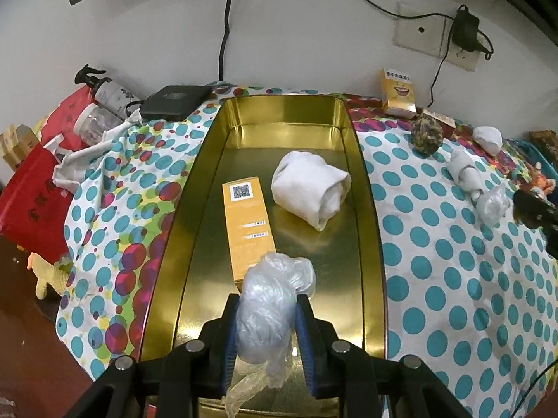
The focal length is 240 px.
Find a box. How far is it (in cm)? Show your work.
Position in the image: (250, 237)
Opposite edges: (227, 235), (270, 229)
Size in the image = √((270 - 227)² + (235 - 229)²) = 43 px
Actual size ≈ 3.0 cm
Distance = focal length · actual size / size in the image = 240 · 3.0 / 43 = 16.7 cm
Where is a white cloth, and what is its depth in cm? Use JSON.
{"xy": [310, 188], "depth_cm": 18.2}
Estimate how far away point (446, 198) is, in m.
0.226
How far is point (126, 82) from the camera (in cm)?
37.2
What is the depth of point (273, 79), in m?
0.364
